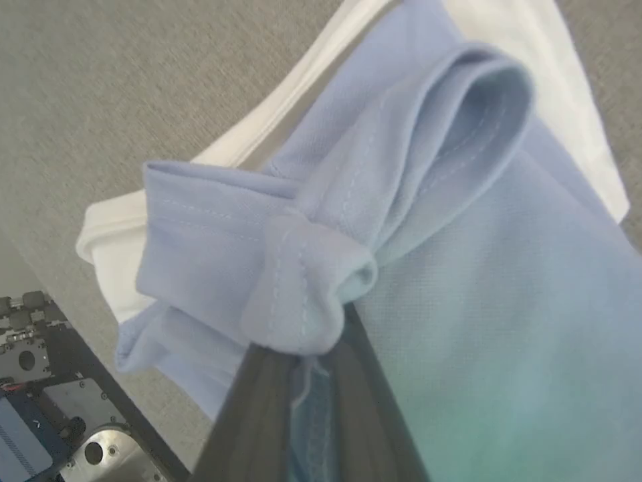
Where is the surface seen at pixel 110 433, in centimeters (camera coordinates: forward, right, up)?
(36.4, -24.7, -22.7)

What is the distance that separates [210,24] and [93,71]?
61 millimetres

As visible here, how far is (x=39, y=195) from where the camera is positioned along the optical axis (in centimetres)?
15.1

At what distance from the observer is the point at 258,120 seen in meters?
0.135

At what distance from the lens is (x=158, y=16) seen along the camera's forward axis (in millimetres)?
139

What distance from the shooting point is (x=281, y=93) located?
13.4 centimetres

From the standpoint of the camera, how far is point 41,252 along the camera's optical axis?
0.154 meters

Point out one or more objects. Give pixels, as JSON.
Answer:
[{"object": "garment", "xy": [471, 302]}]

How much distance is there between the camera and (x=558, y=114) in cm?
12.3

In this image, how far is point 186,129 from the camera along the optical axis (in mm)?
142

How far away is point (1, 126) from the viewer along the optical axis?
0.152 meters

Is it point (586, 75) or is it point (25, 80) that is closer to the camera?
point (586, 75)

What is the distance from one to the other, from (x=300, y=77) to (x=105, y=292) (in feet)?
0.421

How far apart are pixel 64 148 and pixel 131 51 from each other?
0.184 ft

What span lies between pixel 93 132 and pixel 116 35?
4.6cm

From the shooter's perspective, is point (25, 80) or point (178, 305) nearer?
point (178, 305)

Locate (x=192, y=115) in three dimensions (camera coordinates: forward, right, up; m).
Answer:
(0.141, -0.057, 0.055)
